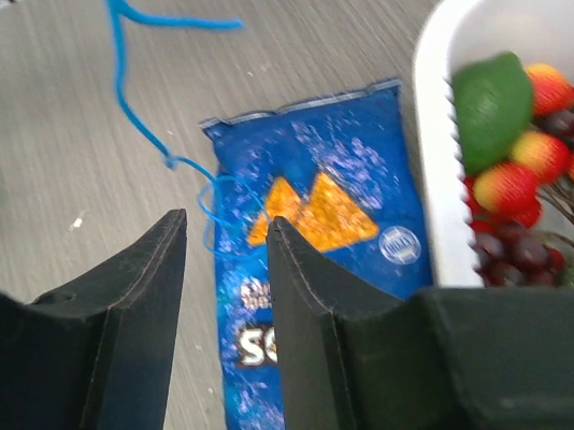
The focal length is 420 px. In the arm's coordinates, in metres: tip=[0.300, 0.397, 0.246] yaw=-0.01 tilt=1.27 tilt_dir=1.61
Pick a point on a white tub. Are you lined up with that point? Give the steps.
White tub: pixel (516, 5)
Going straight down, the gripper lands at: (270, 293)
Gap right in the image ≈ 0.176 m
Gap up in the image ≈ 0.165 m
Image right, in the arm's axes = (cos(yaw), sin(yaw)) = (cos(-0.01), sin(-0.01)) = (1.000, -0.010)
Image up, in the arm's axes = (-sin(yaw), cos(yaw)) = (0.010, 1.000)
Move = gap right * image right + gap up * image up = 0.176 * (1.000, -0.010) + 0.165 * (0.010, 1.000) = (0.178, 0.163) m
New position = tip + move = (0.300, 0.397) + (0.178, 0.163) = (0.478, 0.560) m
Length of the move = sqrt(0.178^2 + 0.163^2) = 0.241 m
Lined up (within 0.02 m)? 0.241 >= 0.02, so no
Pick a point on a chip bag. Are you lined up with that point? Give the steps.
Chip bag: pixel (323, 161)
Going straight down, the gripper lands at: (270, 293)
Gap right in the image ≈ 0.049 m
Gap up in the image ≈ 0.100 m
Image right, in the arm's axes = (cos(yaw), sin(yaw)) = (cos(-0.01), sin(-0.01)) = (1.000, -0.010)
Image up, in the arm's axes = (-sin(yaw), cos(yaw)) = (0.010, 1.000)
Move = gap right * image right + gap up * image up = 0.049 * (1.000, -0.010) + 0.100 * (0.010, 1.000) = (0.050, 0.100) m
New position = tip + move = (0.300, 0.397) + (0.050, 0.100) = (0.350, 0.497) m
Length of the move = sqrt(0.050^2 + 0.100^2) = 0.112 m
Lined up (within 0.02 m)? 0.112 >= 0.02, so no
